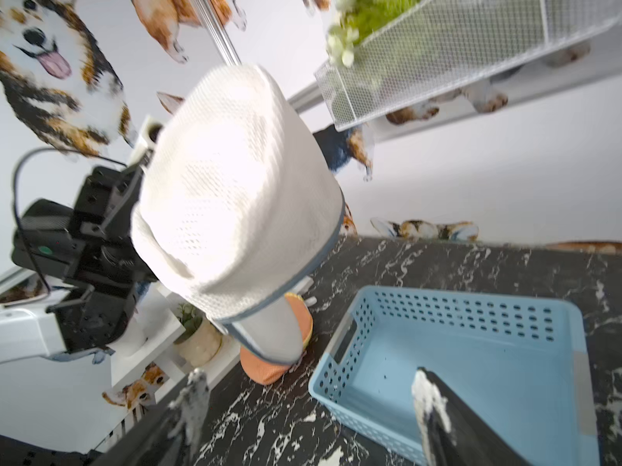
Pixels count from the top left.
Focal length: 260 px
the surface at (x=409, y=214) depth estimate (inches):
27.6
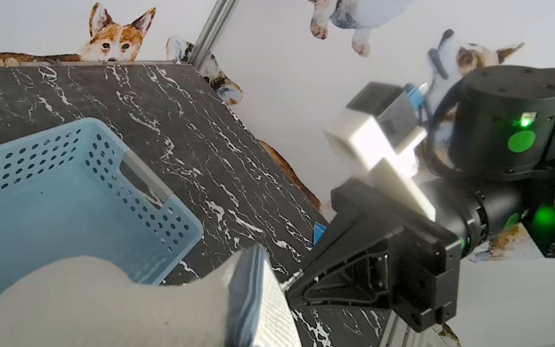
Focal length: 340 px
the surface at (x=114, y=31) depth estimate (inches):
25.6
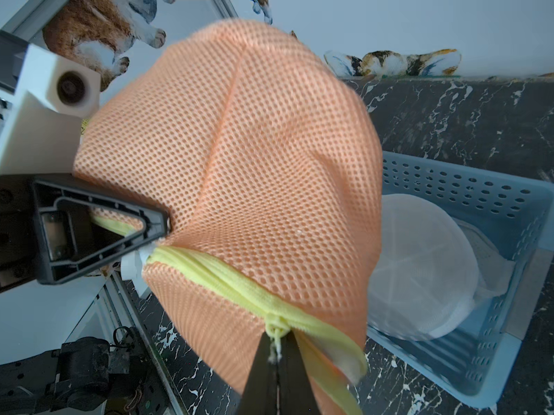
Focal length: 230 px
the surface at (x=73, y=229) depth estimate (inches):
5.5
